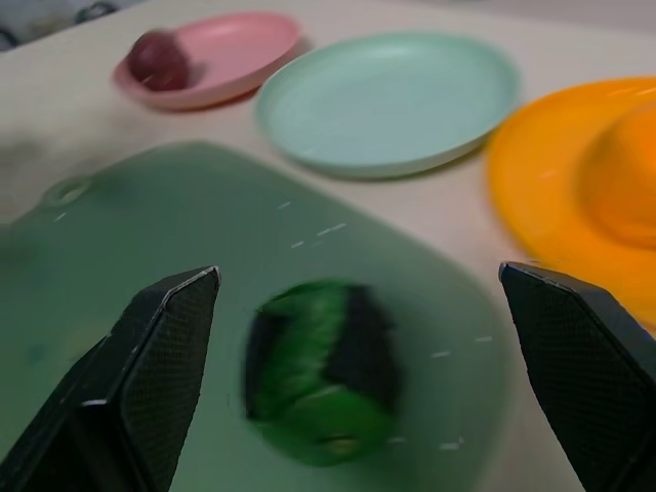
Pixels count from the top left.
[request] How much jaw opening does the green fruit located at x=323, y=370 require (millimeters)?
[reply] 51 mm.
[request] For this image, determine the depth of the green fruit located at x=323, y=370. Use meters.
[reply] 0.119 m.
